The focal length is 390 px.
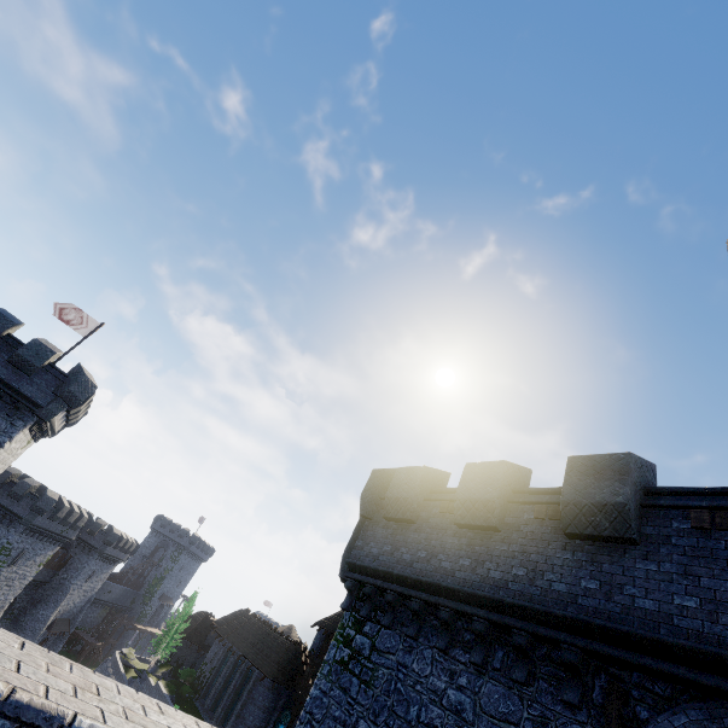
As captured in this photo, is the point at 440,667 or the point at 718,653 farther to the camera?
the point at 440,667

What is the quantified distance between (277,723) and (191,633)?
2403 cm

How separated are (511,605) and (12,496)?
4989 centimetres

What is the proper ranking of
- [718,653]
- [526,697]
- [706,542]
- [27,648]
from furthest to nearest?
[526,697] → [706,542] → [718,653] → [27,648]

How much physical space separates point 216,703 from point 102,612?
4121cm

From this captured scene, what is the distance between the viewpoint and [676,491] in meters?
7.65

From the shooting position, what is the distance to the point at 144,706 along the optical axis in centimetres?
286

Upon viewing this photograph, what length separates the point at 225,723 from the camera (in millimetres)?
36118

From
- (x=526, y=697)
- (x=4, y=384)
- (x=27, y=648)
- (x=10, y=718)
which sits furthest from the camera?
(x=4, y=384)

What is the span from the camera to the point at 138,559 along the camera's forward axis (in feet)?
258

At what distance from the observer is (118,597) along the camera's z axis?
222 ft

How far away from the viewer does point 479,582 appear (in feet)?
30.0

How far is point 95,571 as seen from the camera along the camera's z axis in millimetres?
56131

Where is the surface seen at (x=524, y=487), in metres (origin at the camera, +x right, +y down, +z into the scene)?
(4.44, 3.44, 10.73)

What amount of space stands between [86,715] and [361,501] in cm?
1219

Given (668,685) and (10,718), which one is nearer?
(10,718)

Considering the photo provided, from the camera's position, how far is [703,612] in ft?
20.3

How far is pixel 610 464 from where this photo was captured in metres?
8.39

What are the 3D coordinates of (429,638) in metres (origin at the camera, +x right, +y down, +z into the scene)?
(1.62, 6.85, 9.56)

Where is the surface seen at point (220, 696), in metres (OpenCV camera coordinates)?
(-14.83, 34.36, 39.21)

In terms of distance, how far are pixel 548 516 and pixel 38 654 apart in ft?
30.5

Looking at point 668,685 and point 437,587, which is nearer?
point 668,685

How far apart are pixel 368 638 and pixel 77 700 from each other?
33.9 ft
